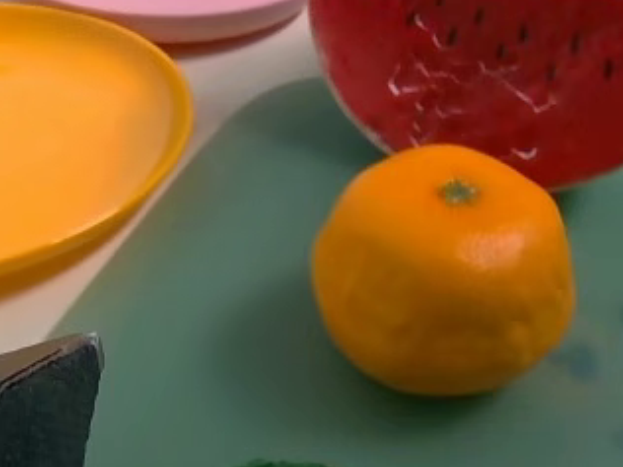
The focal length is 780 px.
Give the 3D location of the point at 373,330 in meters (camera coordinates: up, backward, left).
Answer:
(-0.025, -0.201, -0.016)

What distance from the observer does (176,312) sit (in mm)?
241

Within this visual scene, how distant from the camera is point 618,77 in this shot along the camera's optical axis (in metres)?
0.27

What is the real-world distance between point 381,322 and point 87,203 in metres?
0.13

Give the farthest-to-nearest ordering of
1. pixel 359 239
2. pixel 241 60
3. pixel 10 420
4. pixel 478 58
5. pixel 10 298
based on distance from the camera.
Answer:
1. pixel 241 60
2. pixel 478 58
3. pixel 10 298
4. pixel 359 239
5. pixel 10 420

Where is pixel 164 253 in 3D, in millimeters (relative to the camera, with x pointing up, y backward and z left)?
(-7, -264, 50)

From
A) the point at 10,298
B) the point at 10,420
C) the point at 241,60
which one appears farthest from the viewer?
the point at 241,60

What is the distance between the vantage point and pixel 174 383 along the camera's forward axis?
0.716ft

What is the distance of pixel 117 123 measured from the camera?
32.4cm

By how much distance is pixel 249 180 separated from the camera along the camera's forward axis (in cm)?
30.2

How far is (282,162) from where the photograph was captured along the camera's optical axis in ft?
1.03

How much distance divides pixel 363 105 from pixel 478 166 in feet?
0.32

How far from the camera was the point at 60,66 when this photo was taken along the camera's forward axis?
35.9 centimetres

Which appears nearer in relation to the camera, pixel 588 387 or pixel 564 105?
pixel 588 387

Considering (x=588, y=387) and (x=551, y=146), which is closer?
(x=588, y=387)

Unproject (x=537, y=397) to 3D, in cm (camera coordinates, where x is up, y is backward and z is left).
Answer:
(-4.8, -22.3, -6.5)

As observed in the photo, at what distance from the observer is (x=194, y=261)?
261 mm

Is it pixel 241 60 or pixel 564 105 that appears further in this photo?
pixel 241 60

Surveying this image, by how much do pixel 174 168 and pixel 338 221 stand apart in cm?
11.6

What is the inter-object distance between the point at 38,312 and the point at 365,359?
0.11m

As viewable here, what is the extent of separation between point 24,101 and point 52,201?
0.08m

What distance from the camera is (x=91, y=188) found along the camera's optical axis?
28.7 centimetres

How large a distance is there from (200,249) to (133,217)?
0.03m
